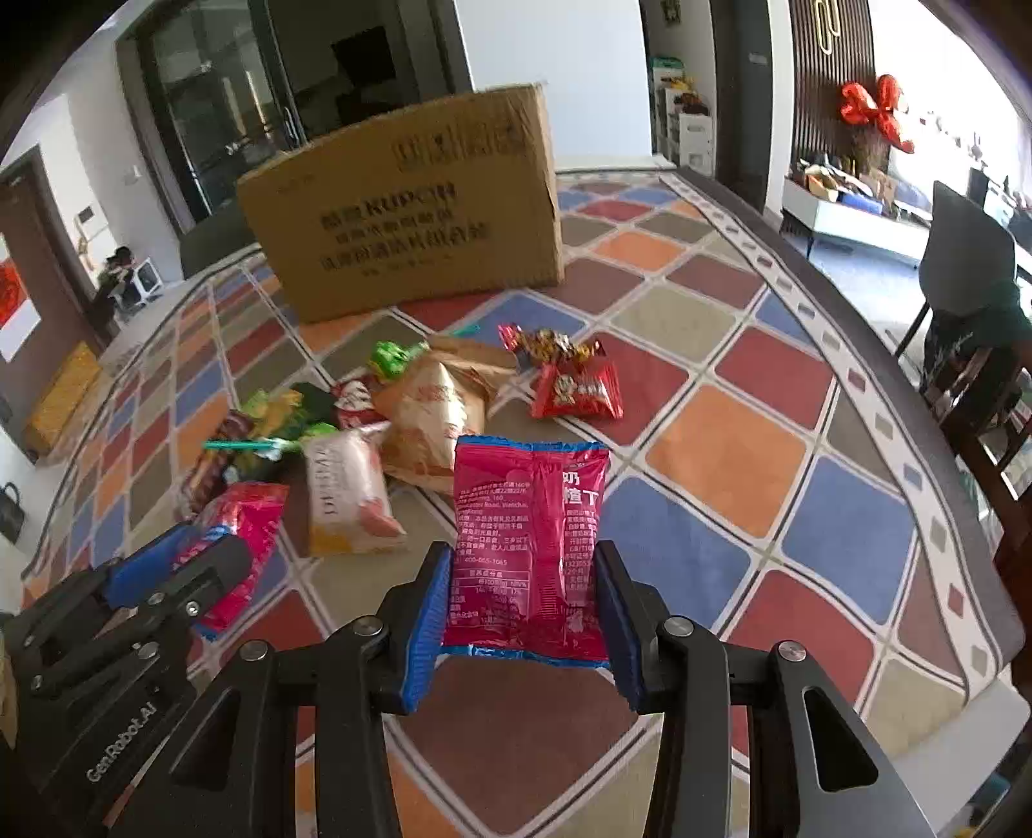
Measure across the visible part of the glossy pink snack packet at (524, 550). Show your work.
Real size ≈ 4.0 cm
Endpoints: (455, 546), (592, 555)
Apparent size = √((592 - 455)² + (555 - 546)²) = 137 px
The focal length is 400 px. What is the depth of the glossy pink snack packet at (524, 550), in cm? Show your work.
Distance from the camera = focal length × real size / apparent size = 400 × 4.0 / 137 = 11.7 cm
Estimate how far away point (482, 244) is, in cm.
24.8
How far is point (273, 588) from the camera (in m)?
0.160
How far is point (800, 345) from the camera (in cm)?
20.9
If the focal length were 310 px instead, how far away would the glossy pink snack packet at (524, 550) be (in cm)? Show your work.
Distance from the camera = focal length × real size / apparent size = 310 × 4.0 / 137 = 9.1 cm
